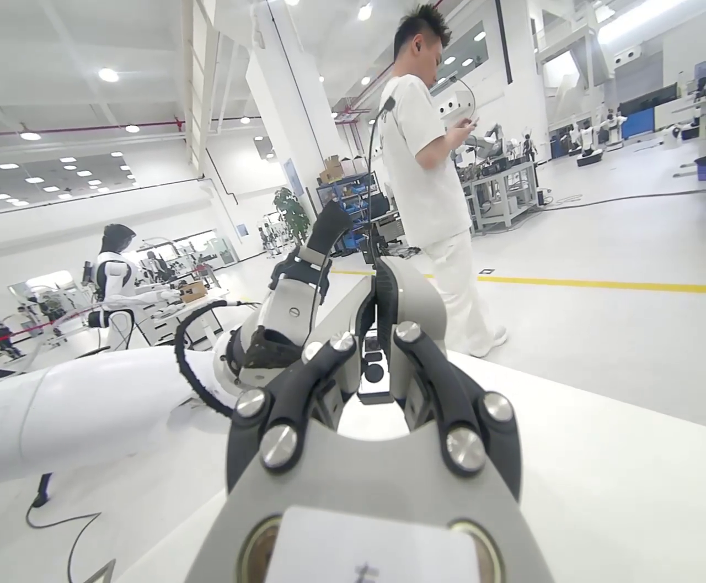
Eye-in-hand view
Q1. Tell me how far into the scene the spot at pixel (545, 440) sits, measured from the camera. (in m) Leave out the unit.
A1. 0.31

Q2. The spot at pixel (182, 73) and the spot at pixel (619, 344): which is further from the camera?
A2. spot at pixel (182, 73)

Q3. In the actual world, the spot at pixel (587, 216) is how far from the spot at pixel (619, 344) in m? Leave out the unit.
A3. 2.43

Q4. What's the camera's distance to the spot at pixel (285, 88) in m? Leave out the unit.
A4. 4.38

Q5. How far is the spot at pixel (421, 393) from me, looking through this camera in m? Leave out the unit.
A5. 0.08

